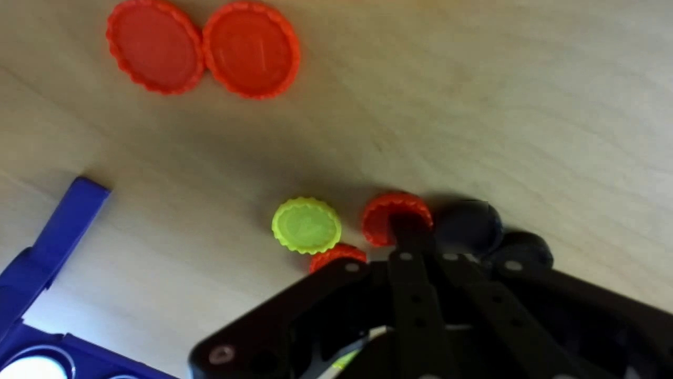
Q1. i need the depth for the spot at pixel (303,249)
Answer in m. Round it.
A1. It's roughly 0.19 m from the lens.

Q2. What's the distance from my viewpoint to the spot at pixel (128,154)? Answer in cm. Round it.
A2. 16 cm from the camera.

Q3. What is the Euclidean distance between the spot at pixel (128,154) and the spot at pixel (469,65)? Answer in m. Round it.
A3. About 0.14 m.

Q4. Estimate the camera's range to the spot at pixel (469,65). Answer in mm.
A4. Estimated at 130 mm.

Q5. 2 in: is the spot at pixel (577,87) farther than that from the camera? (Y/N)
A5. Y

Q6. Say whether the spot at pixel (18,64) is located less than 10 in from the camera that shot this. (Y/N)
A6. Y

